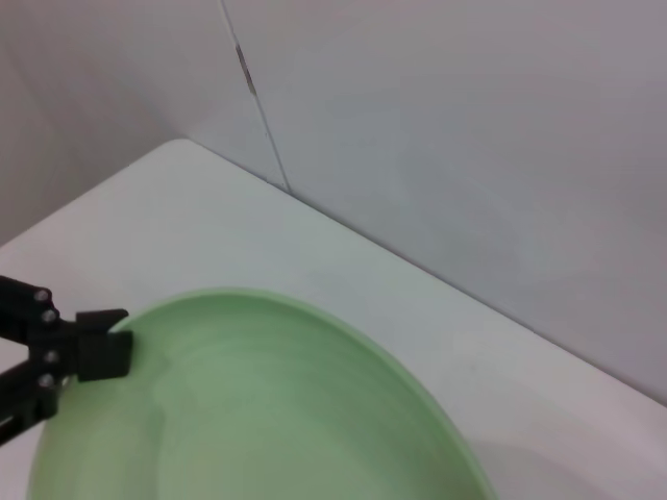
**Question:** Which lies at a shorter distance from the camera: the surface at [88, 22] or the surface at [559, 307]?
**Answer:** The surface at [559, 307]

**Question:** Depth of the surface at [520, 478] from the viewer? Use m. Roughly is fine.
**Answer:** 0.39 meters

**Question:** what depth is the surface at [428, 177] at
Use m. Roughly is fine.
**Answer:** 0.44 meters

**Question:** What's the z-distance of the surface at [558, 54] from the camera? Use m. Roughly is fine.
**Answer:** 0.30 meters

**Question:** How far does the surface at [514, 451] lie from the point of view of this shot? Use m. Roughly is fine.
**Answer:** 0.40 meters

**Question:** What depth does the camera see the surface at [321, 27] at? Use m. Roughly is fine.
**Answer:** 0.42 meters

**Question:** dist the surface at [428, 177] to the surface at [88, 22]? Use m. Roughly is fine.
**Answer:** 0.51 meters

